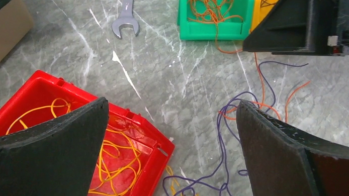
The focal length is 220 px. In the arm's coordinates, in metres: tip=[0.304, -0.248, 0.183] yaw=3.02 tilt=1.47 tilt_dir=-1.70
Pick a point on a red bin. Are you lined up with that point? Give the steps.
Red bin: at (7, 119)
Spot straight below the gripper: (164, 151)
Offset right in the picture ≈ -0.164 m
Offset up in the picture ≈ 0.016 m
Picture right, in the arm's axes = (cos(yaw), sin(yaw)) = (cos(3.02), sin(3.02)) = (-0.993, 0.121)
Picture up, in the arm's axes = (-sin(yaw), cos(yaw)) = (-0.121, -0.993)
Move = offset right × picture right + offset up × picture up = -0.164 × (-0.993, 0.121) + 0.016 × (-0.121, -0.993) = (0.161, -0.036) m
Target = tip + move = (0.304, -0.248) + (0.161, -0.036) = (0.465, -0.284) m
Length of the move = √(0.161² + (-0.036)²) = 0.165 m
Lined up (within 0.02 m)? 0.165 ≥ 0.02, so no
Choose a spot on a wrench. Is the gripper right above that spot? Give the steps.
Wrench: at (127, 1)
Spot straight below the gripper: (164, 151)
Offset right in the picture ≈ -0.086 m
Offset up in the picture ≈ 0.287 m
Picture right, in the arm's axes = (cos(yaw), sin(yaw)) = (cos(3.02), sin(3.02)) = (-0.993, 0.121)
Picture up, in the arm's axes = (-sin(yaw), cos(yaw)) = (-0.121, -0.993)
Move = offset right × picture right + offset up × picture up = -0.086 × (-0.993, 0.121) + 0.287 × (-0.121, -0.993) = (0.051, -0.295) m
Target = tip + move = (0.304, -0.248) + (0.051, -0.295) = (0.355, -0.543) m
Length of the move = √(0.051² + (-0.295)²) = 0.299 m
Lined up (within 0.02 m)? 0.299 ≥ 0.02, so no
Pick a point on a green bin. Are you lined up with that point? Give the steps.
Green bin: at (210, 31)
Spot straight below the gripper: (164, 151)
Offset right in the picture ≈ 0.066 m
Offset up in the picture ≈ 0.195 m
Picture right, in the arm's axes = (cos(yaw), sin(yaw)) = (cos(3.02), sin(3.02)) = (-0.993, 0.121)
Picture up, in the arm's axes = (-sin(yaw), cos(yaw)) = (-0.121, -0.993)
Move = offset right × picture right + offset up × picture up = 0.066 × (-0.993, 0.121) + 0.195 × (-0.121, -0.993) = (-0.089, -0.186) m
Target = tip + move = (0.304, -0.248) + (-0.089, -0.186) = (0.215, -0.434) m
Length of the move = √((-0.089)² + (-0.186)²) = 0.206 m
Lined up (within 0.02 m)? 0.206 ≥ 0.02, so no
